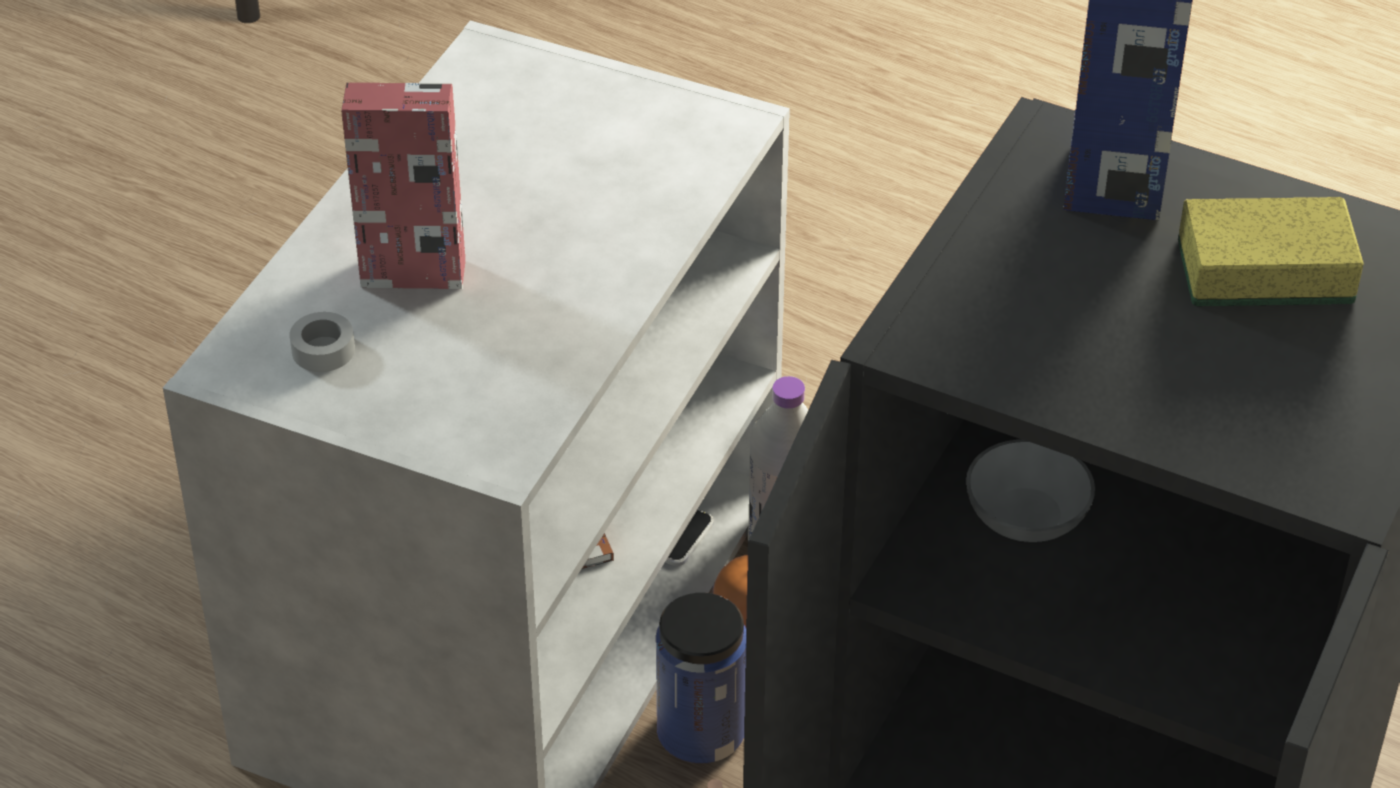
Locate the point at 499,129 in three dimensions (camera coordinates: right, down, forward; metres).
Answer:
(-0.176, -0.232, 2.452)

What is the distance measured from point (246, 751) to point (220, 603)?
0.200 metres

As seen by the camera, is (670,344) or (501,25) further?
(501,25)

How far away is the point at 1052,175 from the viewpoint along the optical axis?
2.023m

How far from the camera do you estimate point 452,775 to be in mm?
2408

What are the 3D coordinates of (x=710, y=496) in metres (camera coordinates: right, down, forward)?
(0.010, 0.102, 2.776)

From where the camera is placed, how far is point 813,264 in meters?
3.044

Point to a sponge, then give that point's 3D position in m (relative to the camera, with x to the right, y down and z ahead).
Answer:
(1269, 251), at (0.388, -0.097, 1.908)

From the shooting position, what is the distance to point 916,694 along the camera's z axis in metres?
2.283

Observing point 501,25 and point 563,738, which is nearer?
point 563,738

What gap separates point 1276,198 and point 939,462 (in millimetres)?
348

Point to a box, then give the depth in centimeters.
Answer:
[404,184], 222.4 centimeters

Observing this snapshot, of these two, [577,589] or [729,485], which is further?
[729,485]

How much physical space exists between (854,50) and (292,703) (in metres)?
1.234

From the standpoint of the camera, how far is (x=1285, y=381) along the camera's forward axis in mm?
1870

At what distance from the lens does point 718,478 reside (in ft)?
9.167

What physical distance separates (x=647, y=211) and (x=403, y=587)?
38.4 cm

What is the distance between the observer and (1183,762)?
7.328ft

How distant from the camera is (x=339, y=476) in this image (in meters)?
2.196
